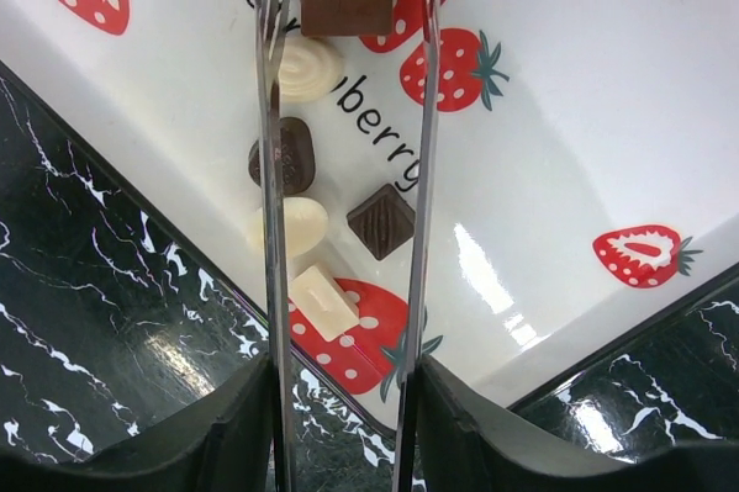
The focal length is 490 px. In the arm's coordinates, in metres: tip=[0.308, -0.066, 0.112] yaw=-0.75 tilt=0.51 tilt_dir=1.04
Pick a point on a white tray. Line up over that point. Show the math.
White tray: at (608, 135)
Where the gripper would land: (370, 268)
Offset right in the image ≈ 0.101 m
Offset up in the image ≈ 0.063 m
Image right, in the arm's axes = (cos(yaw), sin(yaw)) = (cos(-0.75), sin(-0.75)) = (0.732, -0.682)
Image up, in the arm's axes = (-sin(yaw), cos(yaw)) = (0.682, 0.732)
Move = offset right * image right + offset up * image up = 0.101 * (0.732, -0.682) + 0.063 * (0.682, 0.732) = (0.117, -0.023) m
New position = tip + move = (0.308, -0.066) + (0.117, -0.023) = (0.425, -0.089) m
Length of the move = sqrt(0.117^2 + (-0.023)^2) = 0.119 m
Lined up already (within 0.02 m)? 0.119 >= 0.02, so no
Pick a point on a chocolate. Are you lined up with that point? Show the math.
Chocolate: at (384, 221)
Where the gripper would land: (370, 268)
Offset right in the image ≈ 0.007 m
Offset up in the image ≈ 0.026 m
Image right, in the arm's axes = (cos(yaw), sin(yaw)) = (cos(-0.75), sin(-0.75)) = (0.732, -0.682)
Image up, in the arm's axes = (-sin(yaw), cos(yaw)) = (0.682, 0.732)
Move = offset right * image right + offset up * image up = 0.007 * (0.732, -0.682) + 0.026 * (0.682, 0.732) = (0.023, 0.014) m
New position = tip + move = (0.308, -0.066) + (0.023, 0.014) = (0.331, -0.052) m
Length of the move = sqrt(0.023^2 + 0.014^2) = 0.027 m
Lined up (within 0.02 m)? 0.027 >= 0.02, so no
